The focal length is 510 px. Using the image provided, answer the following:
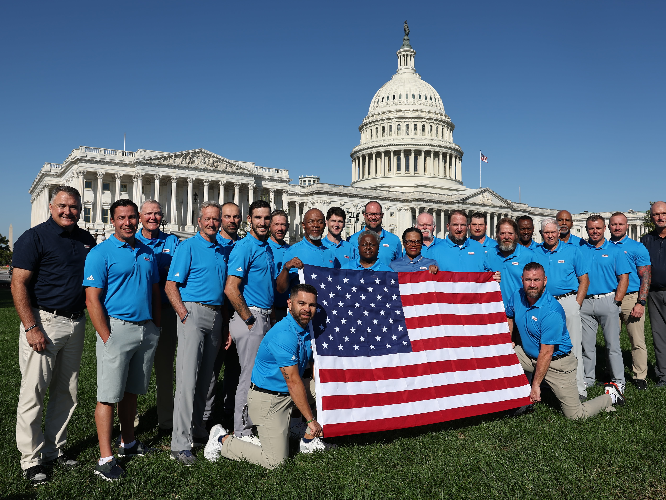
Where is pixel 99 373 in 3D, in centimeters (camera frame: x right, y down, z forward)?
(-242, 128, 530)

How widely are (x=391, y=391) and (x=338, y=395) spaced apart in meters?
0.73

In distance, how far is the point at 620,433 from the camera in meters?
5.77

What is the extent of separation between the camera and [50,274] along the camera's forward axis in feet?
17.4

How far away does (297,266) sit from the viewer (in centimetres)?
608

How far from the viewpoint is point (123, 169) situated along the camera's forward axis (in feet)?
210

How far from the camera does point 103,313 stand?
17.1 feet

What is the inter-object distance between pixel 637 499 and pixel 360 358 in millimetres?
2967

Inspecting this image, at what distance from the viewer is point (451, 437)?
5890 millimetres

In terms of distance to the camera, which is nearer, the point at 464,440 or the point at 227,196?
the point at 464,440

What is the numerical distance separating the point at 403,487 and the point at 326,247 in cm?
347

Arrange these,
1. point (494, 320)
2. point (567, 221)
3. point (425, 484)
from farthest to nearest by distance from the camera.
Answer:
point (567, 221) > point (494, 320) > point (425, 484)

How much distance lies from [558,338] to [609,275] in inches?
90.5

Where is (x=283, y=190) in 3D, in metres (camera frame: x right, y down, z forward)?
(-7.24, -8.65, 74.65)

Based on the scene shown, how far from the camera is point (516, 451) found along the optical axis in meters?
5.33

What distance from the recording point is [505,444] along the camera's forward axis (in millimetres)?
5683

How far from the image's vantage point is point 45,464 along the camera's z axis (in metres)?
5.31

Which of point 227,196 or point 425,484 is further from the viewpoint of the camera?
point 227,196

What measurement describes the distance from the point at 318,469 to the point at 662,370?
644cm

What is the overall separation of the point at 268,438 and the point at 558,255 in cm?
517

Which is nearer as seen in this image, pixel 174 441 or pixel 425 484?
pixel 425 484

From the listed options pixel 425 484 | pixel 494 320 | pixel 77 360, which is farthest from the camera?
pixel 494 320

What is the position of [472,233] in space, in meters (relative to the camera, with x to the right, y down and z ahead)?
(2.45, -0.29, 8.84)
